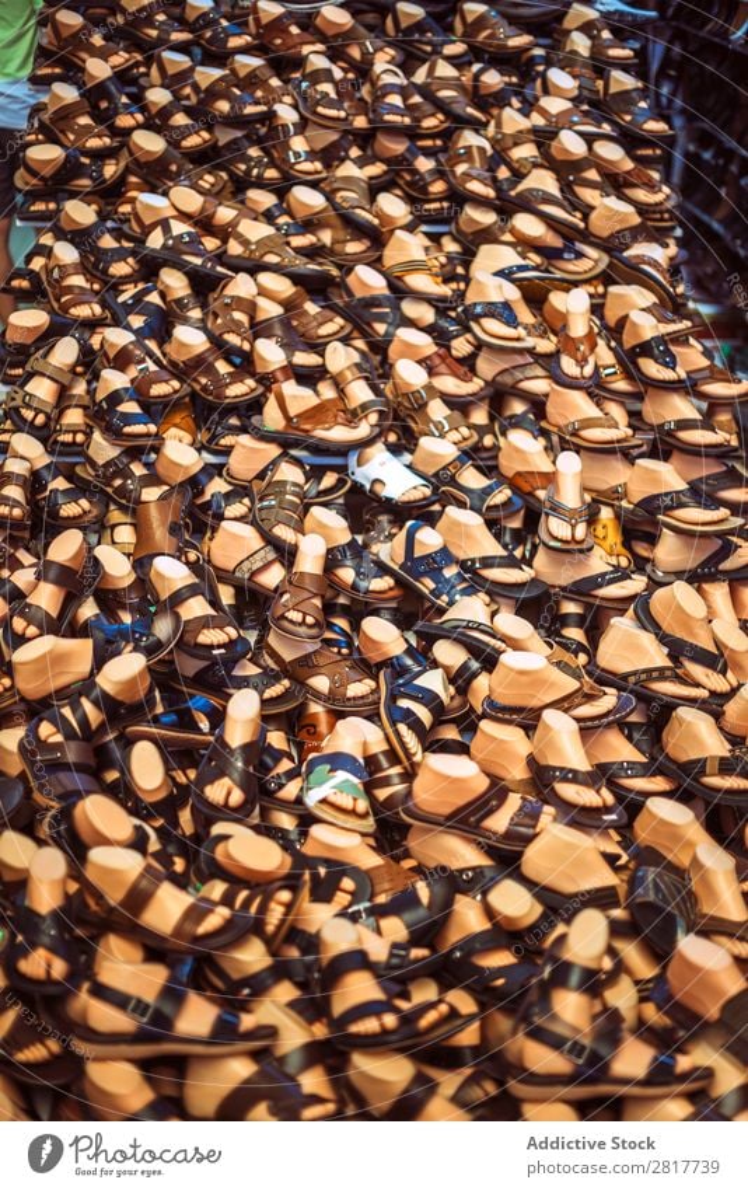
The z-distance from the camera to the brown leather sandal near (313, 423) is 128.4 inches.
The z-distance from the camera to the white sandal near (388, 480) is 125.9 inches.
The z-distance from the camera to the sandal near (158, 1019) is 96.1 inches.
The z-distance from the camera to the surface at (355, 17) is 161.8 inches.
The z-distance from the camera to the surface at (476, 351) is 136.4 inches.
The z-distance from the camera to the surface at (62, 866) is 100.4 inches.
